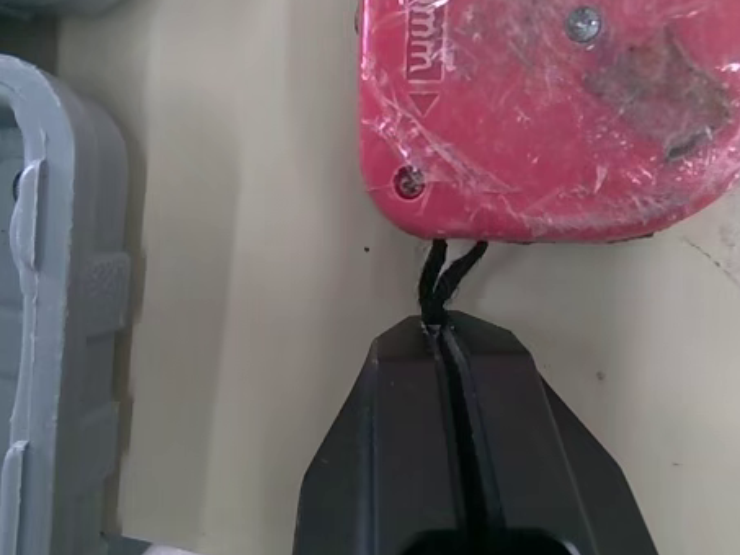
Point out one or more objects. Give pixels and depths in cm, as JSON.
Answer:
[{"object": "red tape measure", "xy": [582, 53], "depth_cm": 7.9}]

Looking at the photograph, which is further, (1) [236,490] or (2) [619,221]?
(1) [236,490]

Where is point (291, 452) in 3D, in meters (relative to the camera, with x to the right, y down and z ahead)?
(-0.013, 0.028, 0.105)

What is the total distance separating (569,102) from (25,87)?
73mm

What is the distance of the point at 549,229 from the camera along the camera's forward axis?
82 millimetres

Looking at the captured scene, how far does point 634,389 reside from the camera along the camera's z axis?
0.096 m

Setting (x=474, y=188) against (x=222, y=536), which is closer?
(x=474, y=188)

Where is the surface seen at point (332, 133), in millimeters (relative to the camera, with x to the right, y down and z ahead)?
(-6, -23, 101)

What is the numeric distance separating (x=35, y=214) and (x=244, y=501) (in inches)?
2.18

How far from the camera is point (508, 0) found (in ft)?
0.260

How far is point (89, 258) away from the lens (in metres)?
0.093

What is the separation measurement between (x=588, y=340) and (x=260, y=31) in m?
0.071

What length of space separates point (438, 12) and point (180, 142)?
4.9cm

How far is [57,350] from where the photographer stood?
9.0 centimetres

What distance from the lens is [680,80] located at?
0.075 m

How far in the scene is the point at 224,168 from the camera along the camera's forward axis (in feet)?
0.344

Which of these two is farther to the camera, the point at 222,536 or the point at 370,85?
the point at 222,536

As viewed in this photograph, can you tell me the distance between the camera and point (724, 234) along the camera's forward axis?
9.2 centimetres
